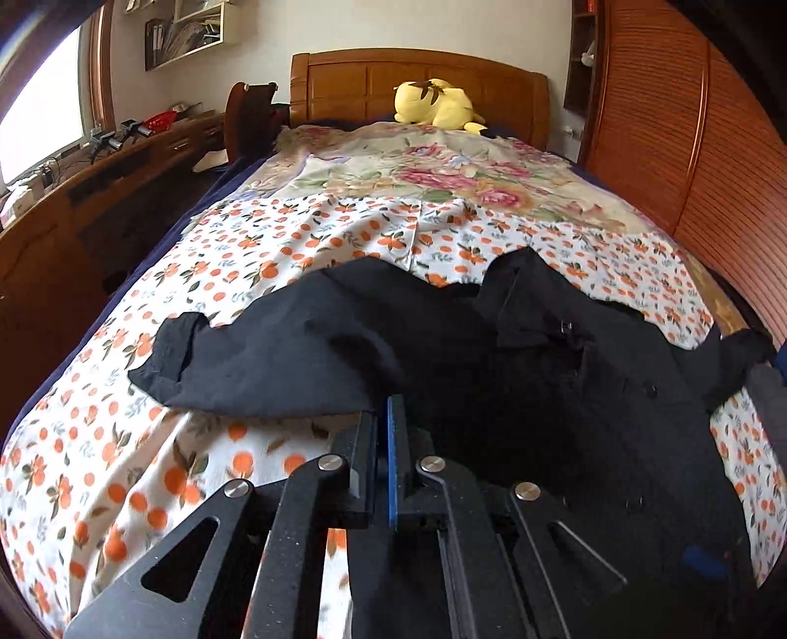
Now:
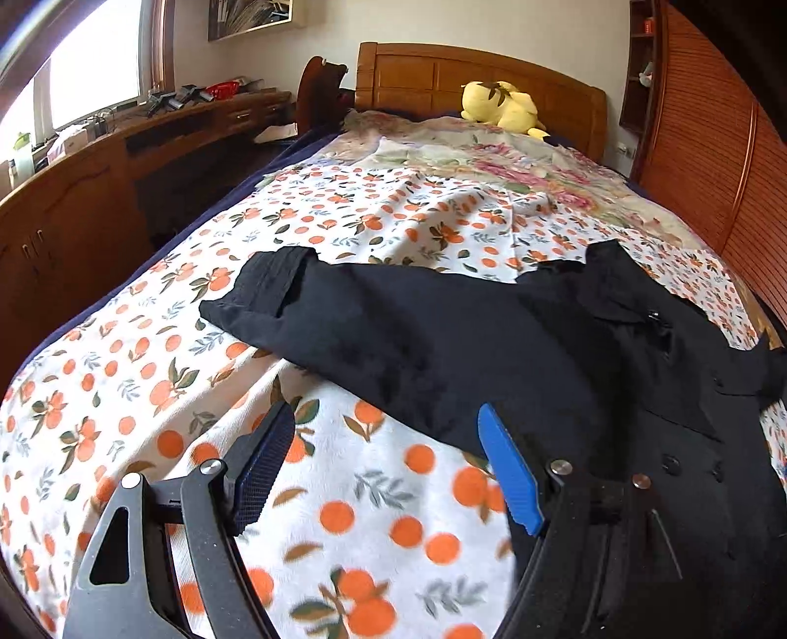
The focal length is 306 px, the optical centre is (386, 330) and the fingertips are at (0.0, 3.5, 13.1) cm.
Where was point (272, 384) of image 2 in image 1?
[173, 445]
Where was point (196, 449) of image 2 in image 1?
[132, 496]
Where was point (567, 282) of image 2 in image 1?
[452, 314]
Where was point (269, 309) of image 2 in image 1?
[172, 375]
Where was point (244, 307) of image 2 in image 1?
[158, 373]
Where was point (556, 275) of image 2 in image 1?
[445, 304]
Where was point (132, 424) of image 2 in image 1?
[92, 478]
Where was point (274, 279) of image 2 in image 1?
[174, 348]
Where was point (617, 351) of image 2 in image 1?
[516, 381]
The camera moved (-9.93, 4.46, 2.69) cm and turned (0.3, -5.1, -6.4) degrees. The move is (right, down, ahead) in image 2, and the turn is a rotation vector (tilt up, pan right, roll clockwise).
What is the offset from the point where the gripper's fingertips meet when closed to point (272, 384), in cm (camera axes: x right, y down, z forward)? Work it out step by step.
Match in image 1: (173, 445)
Lens distortion: too large to triangulate
Estimated depth ≈ 19.0 cm
Right of the camera ≈ -7.5 cm
Down from the camera ≈ 3.5 cm
From the fingertips = (right, down, depth) − fingertips = (-7.5, 3.5, 19.0) − (0.0, 3.5, 13.1) = (-7.5, 0.0, 5.9) cm
Between the fingers? no
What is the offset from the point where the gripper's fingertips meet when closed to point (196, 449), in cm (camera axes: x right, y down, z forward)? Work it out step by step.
Match in image 1: (132, 496)
Lens distortion: too large to triangulate
Estimated depth ≈ 15.4 cm
Right of the camera ≈ -11.9 cm
Down from the camera ≈ 7.4 cm
From the fingertips = (right, down, depth) − fingertips = (-11.9, 7.4, 15.4) − (0.0, 3.5, 13.1) = (-11.9, 3.9, 2.3) cm
Between the fingers? no
